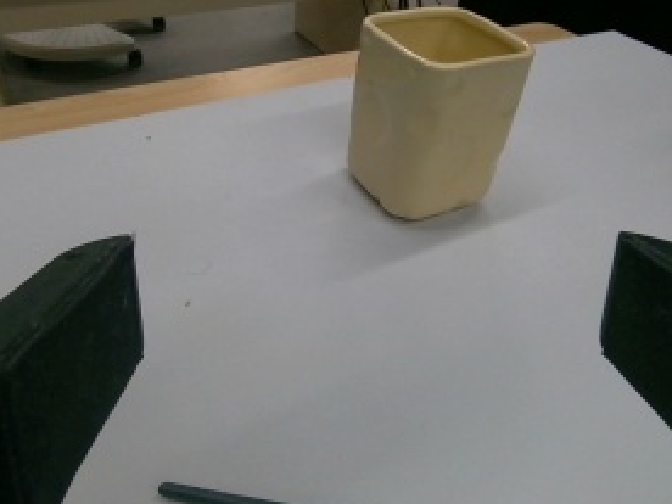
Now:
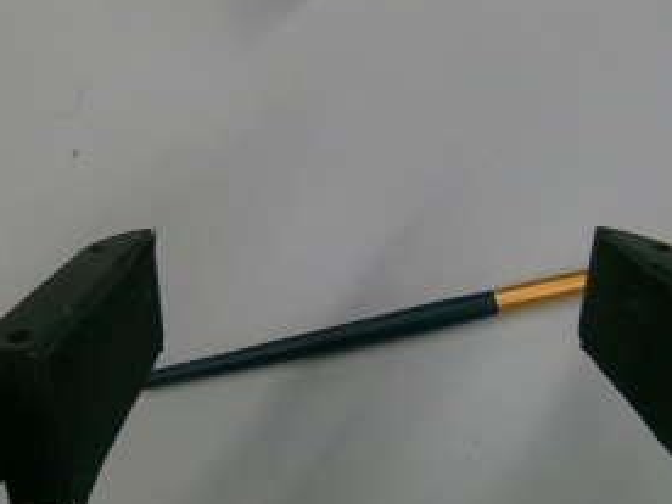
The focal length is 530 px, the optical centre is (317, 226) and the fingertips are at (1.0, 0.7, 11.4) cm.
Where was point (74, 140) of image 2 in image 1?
[191, 293]
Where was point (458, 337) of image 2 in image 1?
out of view
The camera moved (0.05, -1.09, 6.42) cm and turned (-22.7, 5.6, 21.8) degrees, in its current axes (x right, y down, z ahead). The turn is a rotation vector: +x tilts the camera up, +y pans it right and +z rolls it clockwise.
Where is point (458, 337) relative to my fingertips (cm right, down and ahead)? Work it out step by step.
In image 1: out of view, so can't triangulate
Depth ≈ 16.2 cm
Right of the camera = (x − centre x) × depth ÷ focal length = (458 − 317) × 16.2 ÷ 530 = 4.3 cm
Down from the camera = (y − centre y) × depth ÷ focal length = (337 − 226) × 16.2 ÷ 530 = 3.4 cm
From the fingertips = (right, down, depth) − fingertips = (4.3, 3.4, 16.2) − (1.0, 0.7, 11.4) = (3.3, 2.7, 4.8) cm
Between the fingers? no
